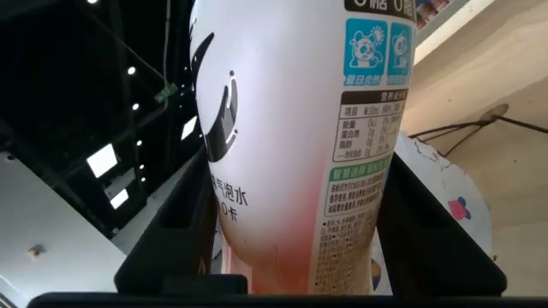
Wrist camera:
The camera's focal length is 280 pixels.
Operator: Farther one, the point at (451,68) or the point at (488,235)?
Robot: point at (451,68)
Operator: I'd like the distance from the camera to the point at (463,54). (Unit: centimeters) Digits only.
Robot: 43.0
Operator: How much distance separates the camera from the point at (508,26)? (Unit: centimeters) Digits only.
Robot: 38.0
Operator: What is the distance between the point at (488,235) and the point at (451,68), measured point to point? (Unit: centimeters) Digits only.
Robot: 26.6
